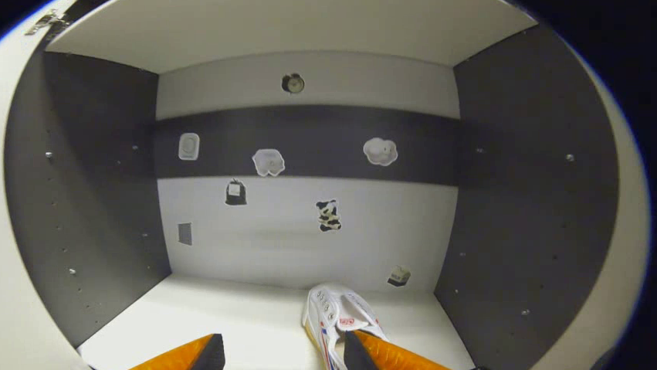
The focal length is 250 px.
the spot at pixel [169, 155] z-depth (centimeters): 35
closer to viewer the spot at pixel [197, 122] vs the spot at pixel [272, 321]: spot at pixel [272, 321]
the spot at pixel [348, 98] / the spot at pixel [123, 89] distance (centimeters): 33
the spot at pixel [237, 168] to the spot at pixel [272, 321] straight line (centimeters): 26
range to the spot at pixel [237, 168] (centimeters): 35
camera depth of the spot at pixel [348, 98] (centimeters): 34
the spot at pixel [123, 89] camera depth (centimeters): 25
the spot at pixel [337, 268] z distance from camera (centimeters): 37
